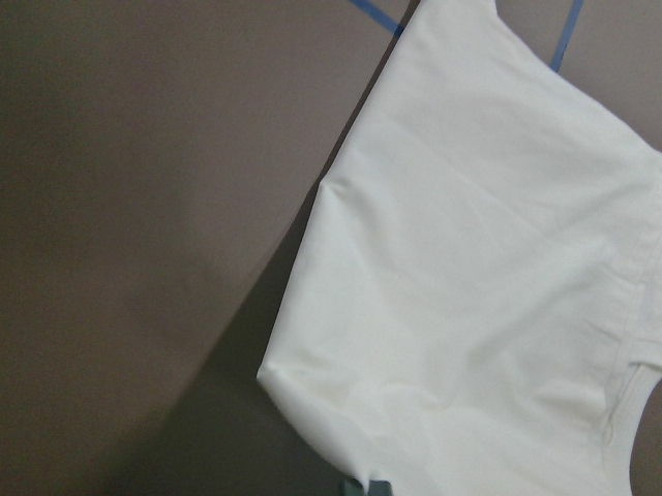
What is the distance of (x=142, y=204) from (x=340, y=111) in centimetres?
14.5

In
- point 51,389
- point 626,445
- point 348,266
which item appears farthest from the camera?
point 626,445

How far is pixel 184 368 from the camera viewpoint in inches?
11.37

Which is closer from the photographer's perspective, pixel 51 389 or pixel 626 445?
pixel 51 389

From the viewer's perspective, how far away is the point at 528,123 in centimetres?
37.7

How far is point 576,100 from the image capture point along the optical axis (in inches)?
15.60

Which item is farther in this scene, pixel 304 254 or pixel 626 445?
pixel 626 445

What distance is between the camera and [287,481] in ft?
0.995

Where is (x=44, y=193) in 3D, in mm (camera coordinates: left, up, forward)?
(161, 32, 270)

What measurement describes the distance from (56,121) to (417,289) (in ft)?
0.809

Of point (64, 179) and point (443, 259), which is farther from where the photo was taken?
point (443, 259)

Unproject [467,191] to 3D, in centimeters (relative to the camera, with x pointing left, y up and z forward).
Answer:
(-10.0, 4.4, 35.6)

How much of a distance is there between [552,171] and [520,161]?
31 millimetres

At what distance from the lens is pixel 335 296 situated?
30.7 cm

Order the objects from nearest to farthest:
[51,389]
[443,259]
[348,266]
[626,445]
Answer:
[51,389]
[348,266]
[443,259]
[626,445]

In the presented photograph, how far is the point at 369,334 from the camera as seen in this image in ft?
1.033

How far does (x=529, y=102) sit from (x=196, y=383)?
321mm

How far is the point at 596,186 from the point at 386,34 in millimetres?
212

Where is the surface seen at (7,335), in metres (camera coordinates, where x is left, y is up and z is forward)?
(0.175, -0.046, 0.259)

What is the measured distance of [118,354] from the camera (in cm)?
27.7

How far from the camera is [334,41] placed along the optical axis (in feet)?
1.102

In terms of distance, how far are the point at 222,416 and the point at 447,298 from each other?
0.170 meters

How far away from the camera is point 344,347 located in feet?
0.994
